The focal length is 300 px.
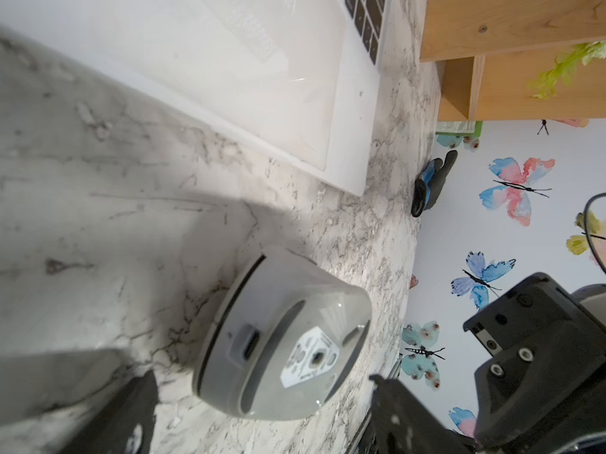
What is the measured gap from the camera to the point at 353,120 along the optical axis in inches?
8.45

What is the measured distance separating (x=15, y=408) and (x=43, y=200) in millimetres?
46

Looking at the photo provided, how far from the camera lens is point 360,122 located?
8.94 inches

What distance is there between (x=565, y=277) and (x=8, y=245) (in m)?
0.90

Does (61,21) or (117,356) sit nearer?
(61,21)

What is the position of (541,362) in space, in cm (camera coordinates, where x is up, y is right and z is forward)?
(-6.1, 11.2, 16.4)

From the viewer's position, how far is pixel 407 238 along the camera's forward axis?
628 mm

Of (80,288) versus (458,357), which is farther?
(458,357)

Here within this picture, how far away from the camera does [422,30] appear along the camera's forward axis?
0.44 m

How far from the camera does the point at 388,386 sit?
9.1 centimetres

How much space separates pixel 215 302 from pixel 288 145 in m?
0.07

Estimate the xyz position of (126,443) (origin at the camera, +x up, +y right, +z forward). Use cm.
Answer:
(-5.4, -4.7, 7.6)

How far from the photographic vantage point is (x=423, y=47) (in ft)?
1.47

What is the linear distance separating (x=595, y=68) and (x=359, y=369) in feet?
2.27

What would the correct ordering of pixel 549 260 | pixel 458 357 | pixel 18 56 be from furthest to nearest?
pixel 458 357 > pixel 549 260 > pixel 18 56

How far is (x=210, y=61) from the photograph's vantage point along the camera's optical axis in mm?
93

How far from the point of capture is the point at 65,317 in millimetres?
71

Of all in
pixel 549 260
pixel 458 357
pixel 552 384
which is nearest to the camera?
pixel 552 384

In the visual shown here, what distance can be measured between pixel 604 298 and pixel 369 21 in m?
0.21

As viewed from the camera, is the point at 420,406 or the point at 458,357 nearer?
the point at 420,406

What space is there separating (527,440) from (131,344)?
168 mm

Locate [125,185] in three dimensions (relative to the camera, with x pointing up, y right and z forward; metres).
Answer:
(0.011, -0.051, 0.081)

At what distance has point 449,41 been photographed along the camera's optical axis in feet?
1.42
